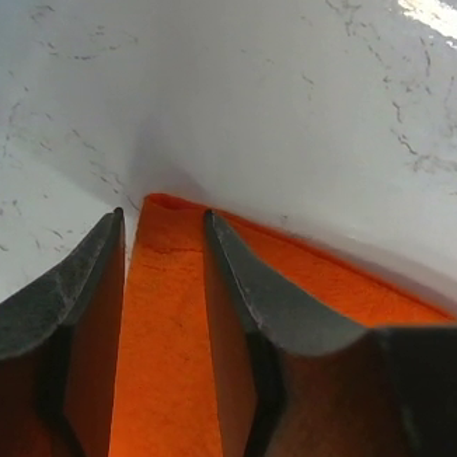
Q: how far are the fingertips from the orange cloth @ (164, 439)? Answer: Around 84mm to the orange cloth @ (164, 439).
